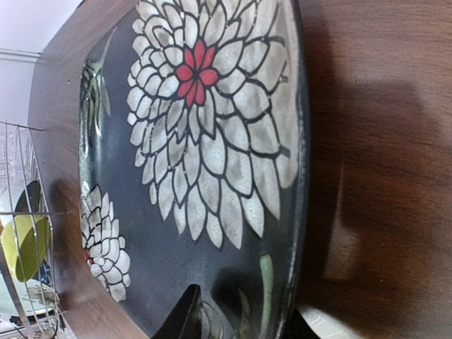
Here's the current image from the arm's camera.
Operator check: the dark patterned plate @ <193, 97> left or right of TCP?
left
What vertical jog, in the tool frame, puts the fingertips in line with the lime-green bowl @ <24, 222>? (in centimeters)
7.7 centimeters down
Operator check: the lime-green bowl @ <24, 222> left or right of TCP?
left
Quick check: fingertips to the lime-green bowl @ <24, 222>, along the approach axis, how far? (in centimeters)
12.6 centimeters
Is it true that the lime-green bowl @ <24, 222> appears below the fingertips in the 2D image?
no
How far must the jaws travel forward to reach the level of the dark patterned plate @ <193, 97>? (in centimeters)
4.2 centimeters
